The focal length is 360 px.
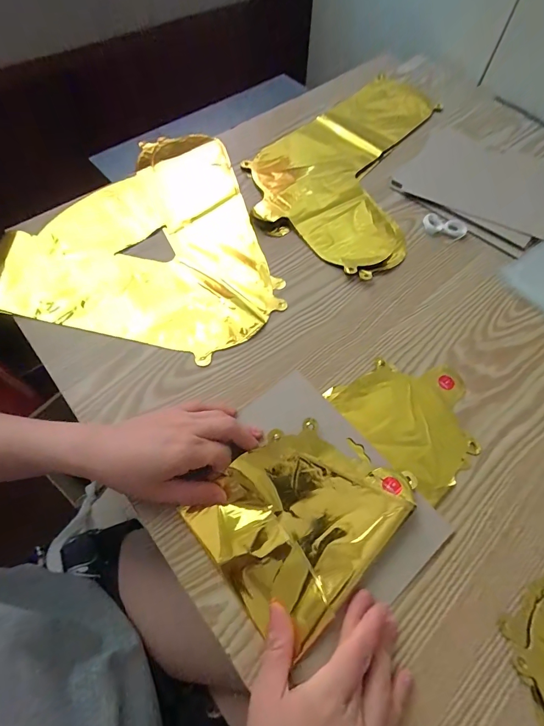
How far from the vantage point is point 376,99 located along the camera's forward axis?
1.940 feet

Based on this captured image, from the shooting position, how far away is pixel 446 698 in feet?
0.808

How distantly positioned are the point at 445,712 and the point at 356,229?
463 mm

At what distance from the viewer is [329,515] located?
28.8cm

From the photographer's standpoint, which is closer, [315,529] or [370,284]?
[315,529]

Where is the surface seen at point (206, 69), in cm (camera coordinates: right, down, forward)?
(-10.6, -47.7, 57.9)

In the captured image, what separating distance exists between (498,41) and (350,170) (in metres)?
0.383

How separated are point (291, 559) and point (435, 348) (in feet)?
0.831

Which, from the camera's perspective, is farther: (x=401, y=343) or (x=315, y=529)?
(x=401, y=343)

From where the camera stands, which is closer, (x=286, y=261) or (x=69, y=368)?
(x=69, y=368)

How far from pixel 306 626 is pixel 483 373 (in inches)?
11.30

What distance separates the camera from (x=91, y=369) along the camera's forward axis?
1.162ft

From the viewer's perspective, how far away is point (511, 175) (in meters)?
0.520

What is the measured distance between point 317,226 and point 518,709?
477 millimetres

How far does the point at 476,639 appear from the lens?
0.262m

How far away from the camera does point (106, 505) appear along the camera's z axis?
0.591 m

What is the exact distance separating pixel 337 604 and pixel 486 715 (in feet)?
0.386

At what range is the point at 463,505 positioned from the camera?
304mm

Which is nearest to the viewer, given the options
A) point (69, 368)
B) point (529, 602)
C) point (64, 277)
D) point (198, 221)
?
point (529, 602)

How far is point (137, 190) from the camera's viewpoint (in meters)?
0.463

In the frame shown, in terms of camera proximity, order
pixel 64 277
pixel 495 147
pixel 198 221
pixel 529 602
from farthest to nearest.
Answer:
pixel 495 147 > pixel 198 221 > pixel 64 277 > pixel 529 602

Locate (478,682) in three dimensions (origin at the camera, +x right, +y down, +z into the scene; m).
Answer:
(0.145, 0.224, 0.251)

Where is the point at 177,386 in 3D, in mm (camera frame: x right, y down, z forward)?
(-92, 23, 348)
